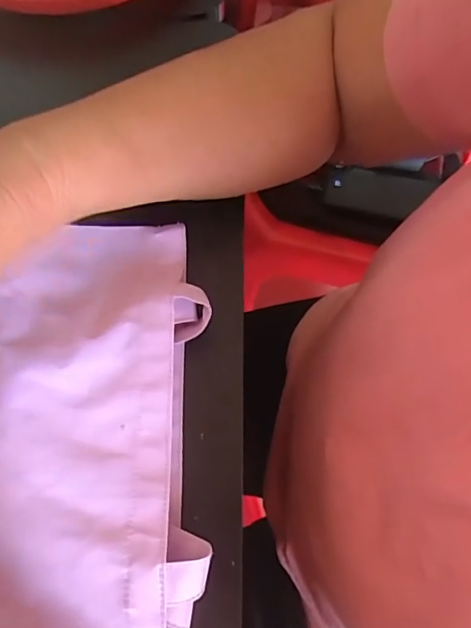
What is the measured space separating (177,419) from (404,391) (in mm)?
114

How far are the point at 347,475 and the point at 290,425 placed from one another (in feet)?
0.333

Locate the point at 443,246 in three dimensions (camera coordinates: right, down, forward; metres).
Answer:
(0.097, -0.031, 0.244)

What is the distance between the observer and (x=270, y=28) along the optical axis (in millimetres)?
314

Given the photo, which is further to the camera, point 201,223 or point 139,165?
point 201,223

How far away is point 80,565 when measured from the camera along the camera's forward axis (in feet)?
0.686

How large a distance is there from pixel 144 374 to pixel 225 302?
0.246 feet

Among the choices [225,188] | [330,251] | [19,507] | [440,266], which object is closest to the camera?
[19,507]

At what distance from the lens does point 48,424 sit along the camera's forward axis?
0.781 feet

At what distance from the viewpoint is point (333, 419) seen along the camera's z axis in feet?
0.999

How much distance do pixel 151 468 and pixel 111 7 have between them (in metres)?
0.357

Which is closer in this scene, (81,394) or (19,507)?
(19,507)

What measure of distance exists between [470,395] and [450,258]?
64mm

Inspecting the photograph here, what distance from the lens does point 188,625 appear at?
0.675ft

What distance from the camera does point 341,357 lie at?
1.038 ft

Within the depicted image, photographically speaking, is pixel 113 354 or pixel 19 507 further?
pixel 113 354

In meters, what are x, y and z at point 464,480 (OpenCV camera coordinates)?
(0.095, 0.070, 0.212)

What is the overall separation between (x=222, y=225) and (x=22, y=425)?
0.162 meters

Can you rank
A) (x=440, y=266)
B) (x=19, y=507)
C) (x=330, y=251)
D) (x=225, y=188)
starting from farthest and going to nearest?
(x=330, y=251) > (x=225, y=188) > (x=440, y=266) > (x=19, y=507)

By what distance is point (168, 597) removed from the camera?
20.5cm

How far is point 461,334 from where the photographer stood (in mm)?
224

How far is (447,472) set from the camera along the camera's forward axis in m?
0.219

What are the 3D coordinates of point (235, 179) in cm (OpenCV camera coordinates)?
(-0.1, -7.8, 30.2)
